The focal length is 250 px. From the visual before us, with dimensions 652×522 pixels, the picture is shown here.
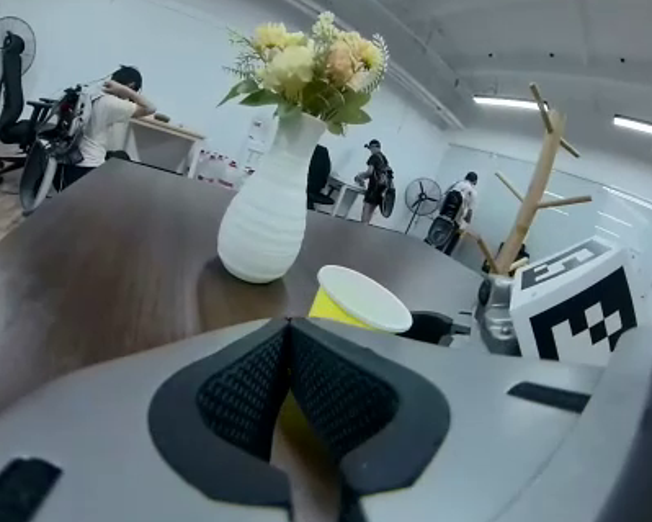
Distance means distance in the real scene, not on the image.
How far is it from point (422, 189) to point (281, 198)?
5.130 metres

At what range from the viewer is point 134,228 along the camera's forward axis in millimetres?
255

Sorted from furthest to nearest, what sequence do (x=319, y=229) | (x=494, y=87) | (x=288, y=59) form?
1. (x=494, y=87)
2. (x=319, y=229)
3. (x=288, y=59)

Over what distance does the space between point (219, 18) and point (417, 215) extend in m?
4.880

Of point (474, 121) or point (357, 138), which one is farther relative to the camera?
point (474, 121)

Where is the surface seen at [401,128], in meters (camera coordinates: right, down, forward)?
(1.478, -2.366, 4.103)

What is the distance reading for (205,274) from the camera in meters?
0.257

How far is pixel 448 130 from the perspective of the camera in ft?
15.570

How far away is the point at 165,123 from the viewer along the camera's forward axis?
5.767 feet

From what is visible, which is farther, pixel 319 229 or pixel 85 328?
pixel 319 229

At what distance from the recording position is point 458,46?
2.940 metres

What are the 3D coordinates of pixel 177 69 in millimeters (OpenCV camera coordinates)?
(-1704, -2167, 1949)

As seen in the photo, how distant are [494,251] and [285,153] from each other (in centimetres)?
482.4

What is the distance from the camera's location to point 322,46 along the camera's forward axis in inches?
6.62

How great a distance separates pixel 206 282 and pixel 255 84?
221 mm

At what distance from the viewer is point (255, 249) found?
250mm

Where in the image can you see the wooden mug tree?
[526,190]

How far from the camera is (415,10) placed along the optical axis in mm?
2412
